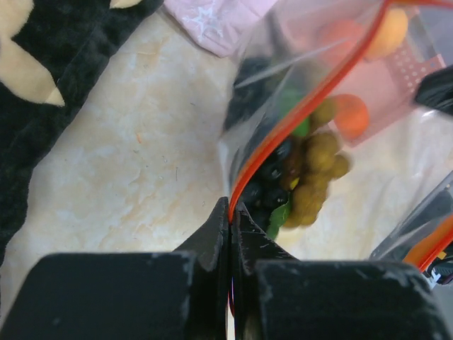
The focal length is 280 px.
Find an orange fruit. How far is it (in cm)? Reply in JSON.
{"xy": [351, 120], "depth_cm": 40.7}
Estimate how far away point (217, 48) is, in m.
0.41
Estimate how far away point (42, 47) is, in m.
0.25
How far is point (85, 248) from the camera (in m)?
0.33
